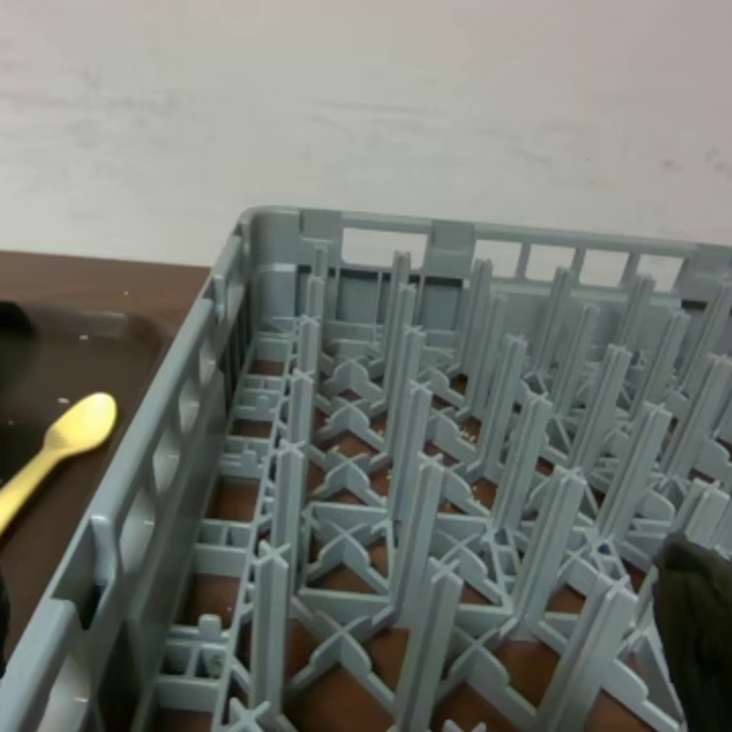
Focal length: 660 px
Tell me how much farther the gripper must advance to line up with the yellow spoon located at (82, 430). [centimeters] 25.4 cm
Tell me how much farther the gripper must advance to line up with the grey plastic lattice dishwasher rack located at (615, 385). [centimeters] 23.7 cm
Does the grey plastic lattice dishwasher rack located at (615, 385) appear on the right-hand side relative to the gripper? yes
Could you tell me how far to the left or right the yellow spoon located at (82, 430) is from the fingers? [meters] left by 0.136 m
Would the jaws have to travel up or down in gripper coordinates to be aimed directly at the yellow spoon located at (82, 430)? down
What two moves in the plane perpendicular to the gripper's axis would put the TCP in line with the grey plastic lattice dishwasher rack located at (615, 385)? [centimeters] right by 15.4 cm; down by 8.2 cm
